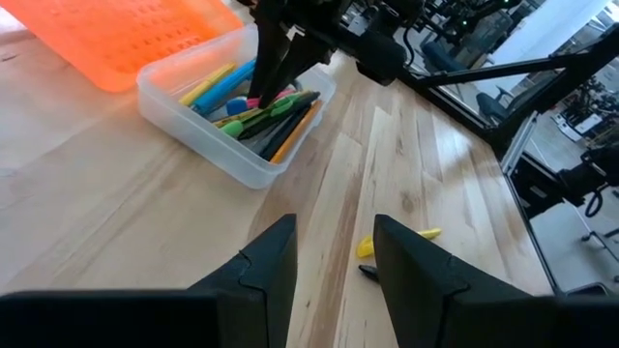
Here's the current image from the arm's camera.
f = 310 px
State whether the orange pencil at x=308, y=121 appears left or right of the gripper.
left
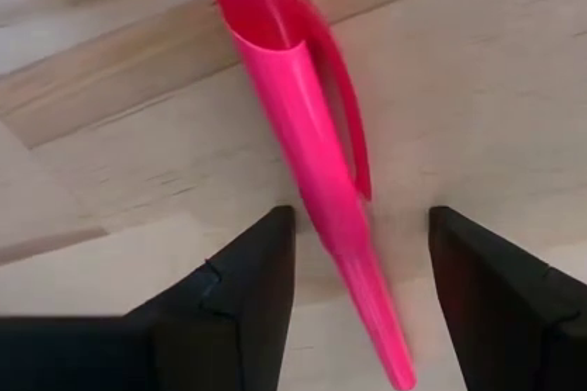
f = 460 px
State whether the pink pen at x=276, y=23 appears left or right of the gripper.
left
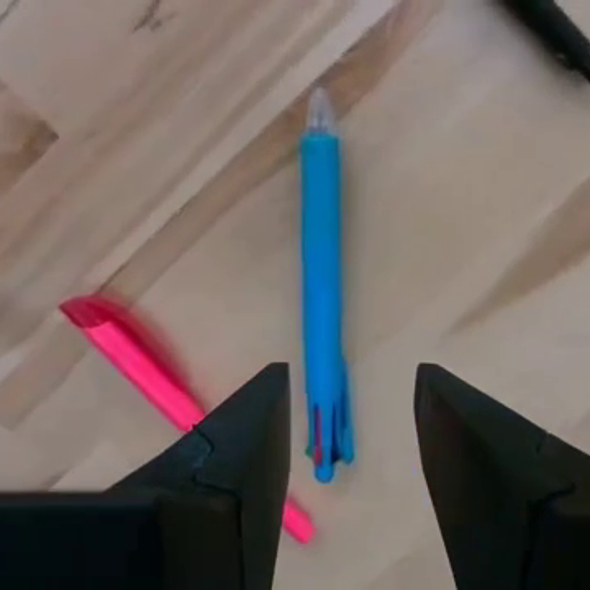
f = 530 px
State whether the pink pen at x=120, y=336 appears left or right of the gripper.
left
